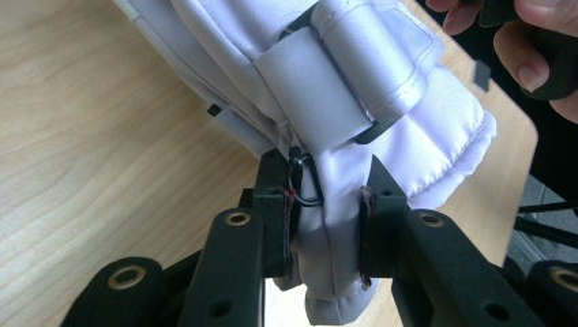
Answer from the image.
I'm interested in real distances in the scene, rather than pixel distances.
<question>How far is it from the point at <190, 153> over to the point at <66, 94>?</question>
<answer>73 mm</answer>
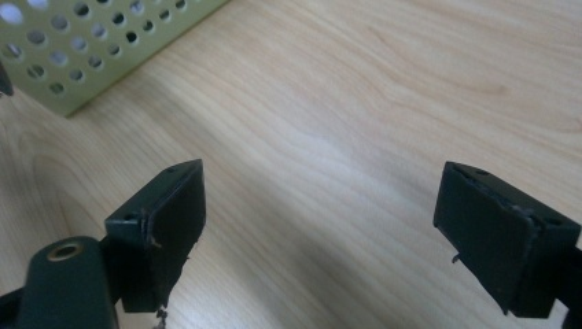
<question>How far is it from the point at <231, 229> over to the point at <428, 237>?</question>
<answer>100 mm</answer>
